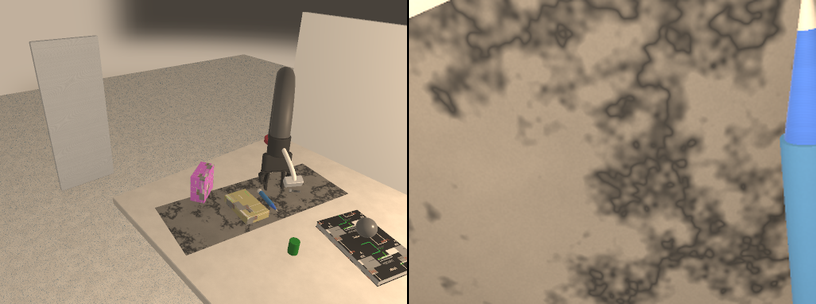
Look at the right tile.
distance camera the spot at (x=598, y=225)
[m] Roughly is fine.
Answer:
about 0.12 m
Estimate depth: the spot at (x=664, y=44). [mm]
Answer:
about 105 mm
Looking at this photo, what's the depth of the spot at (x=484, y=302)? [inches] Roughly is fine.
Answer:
about 5 in
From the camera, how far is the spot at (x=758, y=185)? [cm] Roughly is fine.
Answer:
about 11 cm
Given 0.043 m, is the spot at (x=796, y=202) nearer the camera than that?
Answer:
no
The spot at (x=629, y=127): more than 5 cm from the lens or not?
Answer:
yes
